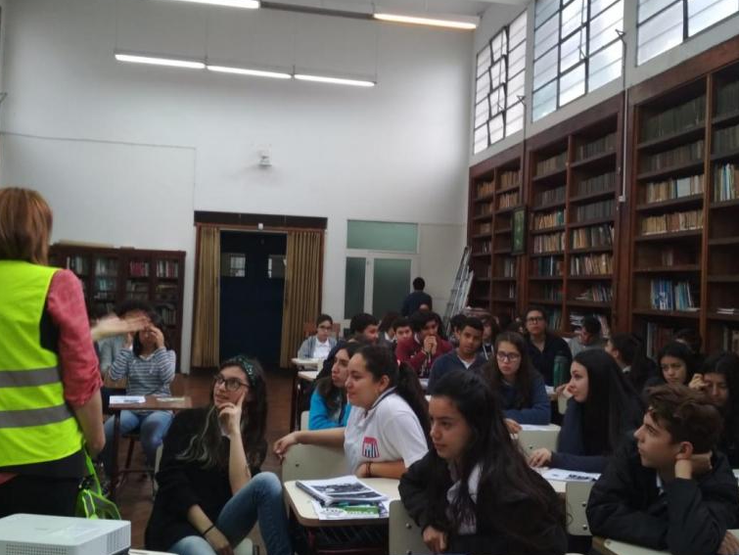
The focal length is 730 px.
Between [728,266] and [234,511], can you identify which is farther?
[728,266]

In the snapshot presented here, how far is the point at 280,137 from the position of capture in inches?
461

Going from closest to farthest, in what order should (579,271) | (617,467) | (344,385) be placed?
(617,467) < (344,385) < (579,271)

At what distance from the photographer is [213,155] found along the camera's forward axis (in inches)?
455

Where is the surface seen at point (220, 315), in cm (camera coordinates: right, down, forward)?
(-241, 61, 1204)

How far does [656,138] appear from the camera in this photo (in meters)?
6.55

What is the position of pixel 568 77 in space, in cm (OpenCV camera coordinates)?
(235, -237, 851)

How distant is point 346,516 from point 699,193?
4751mm

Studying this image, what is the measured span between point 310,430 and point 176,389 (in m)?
6.46

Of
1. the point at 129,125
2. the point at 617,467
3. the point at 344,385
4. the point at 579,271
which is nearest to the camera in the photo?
the point at 617,467

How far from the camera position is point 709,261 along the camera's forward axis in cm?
581

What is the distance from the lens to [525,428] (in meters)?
4.00

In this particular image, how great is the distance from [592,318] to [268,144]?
6591 mm

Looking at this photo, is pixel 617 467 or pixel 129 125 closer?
pixel 617 467

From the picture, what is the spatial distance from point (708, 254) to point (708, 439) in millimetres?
4040

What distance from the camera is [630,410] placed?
3.33 m

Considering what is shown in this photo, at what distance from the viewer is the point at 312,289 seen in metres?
11.7

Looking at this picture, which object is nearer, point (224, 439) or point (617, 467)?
point (617, 467)

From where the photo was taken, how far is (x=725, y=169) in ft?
18.5

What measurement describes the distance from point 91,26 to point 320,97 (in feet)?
11.8

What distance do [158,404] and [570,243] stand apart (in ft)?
17.2

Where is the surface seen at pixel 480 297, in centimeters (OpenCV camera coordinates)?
(170, 30, 1116)

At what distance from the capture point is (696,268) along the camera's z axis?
6.00 metres
